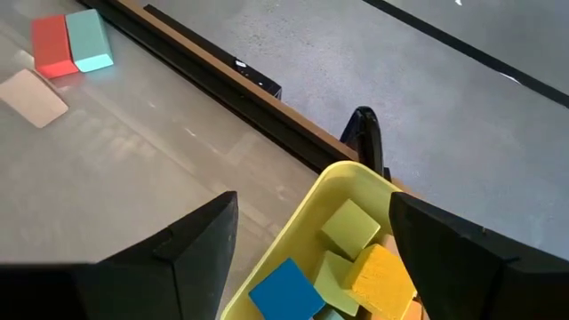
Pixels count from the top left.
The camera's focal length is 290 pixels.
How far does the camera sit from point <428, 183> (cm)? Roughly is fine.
112 cm
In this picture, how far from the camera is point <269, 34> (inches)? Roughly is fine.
54 in
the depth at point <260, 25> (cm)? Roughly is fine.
138 cm
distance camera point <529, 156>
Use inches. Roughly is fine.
47 in
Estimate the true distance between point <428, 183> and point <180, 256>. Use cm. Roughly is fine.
122 cm
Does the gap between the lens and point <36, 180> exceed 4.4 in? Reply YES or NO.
YES
